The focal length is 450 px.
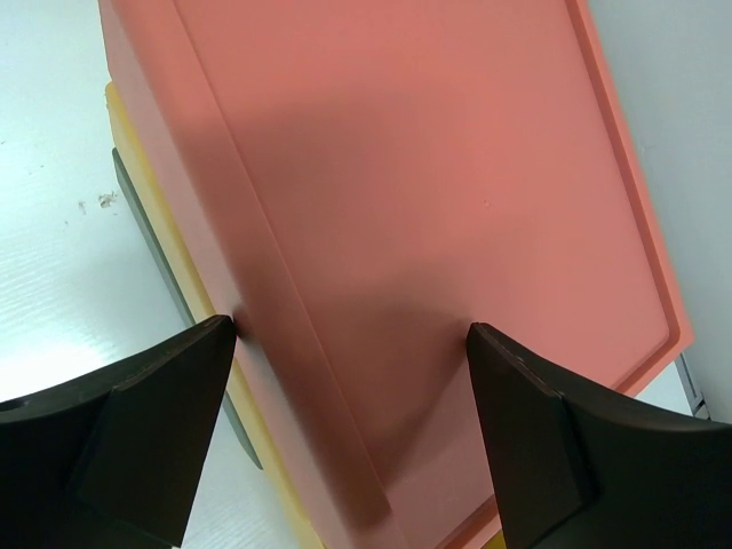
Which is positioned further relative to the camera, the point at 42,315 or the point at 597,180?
the point at 42,315

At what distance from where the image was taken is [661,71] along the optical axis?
0.54 metres

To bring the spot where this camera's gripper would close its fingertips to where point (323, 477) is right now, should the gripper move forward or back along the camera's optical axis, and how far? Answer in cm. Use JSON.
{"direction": "back", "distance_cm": 2.5}

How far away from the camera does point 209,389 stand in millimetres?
129

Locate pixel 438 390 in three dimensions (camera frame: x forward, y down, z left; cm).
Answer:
(14.4, 3.6, -2.3)

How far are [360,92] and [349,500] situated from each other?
120mm

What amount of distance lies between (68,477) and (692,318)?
0.76m

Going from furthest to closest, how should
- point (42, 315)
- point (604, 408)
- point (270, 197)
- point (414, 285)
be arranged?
1. point (42, 315)
2. point (414, 285)
3. point (270, 197)
4. point (604, 408)

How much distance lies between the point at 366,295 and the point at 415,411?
0.04 metres

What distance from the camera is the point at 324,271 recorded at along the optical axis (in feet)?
0.42

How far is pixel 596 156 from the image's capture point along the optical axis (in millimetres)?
190

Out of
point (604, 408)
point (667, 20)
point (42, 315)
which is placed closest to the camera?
point (604, 408)

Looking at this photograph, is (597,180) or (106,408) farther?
(597,180)

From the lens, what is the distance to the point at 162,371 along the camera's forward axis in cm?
10.0

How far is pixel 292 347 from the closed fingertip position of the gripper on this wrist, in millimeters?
33

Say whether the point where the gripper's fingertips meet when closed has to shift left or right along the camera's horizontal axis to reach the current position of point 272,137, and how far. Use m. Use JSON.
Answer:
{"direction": "left", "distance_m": 0.020}

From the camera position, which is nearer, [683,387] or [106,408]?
[106,408]

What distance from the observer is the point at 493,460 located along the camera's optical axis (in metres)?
0.12

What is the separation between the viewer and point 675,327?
20.6 centimetres

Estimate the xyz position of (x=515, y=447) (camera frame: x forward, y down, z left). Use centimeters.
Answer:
(10.1, 3.8, -3.4)

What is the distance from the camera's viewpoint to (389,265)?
0.456 ft

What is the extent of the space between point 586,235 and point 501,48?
81 millimetres

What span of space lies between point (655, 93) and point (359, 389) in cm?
61.4

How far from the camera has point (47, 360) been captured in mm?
273

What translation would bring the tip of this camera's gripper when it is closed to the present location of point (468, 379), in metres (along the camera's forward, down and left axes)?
(0.001, 0.017, -0.040)

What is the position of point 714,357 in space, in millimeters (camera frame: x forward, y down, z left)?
(632, 112, -495)

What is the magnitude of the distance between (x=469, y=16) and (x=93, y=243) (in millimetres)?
259
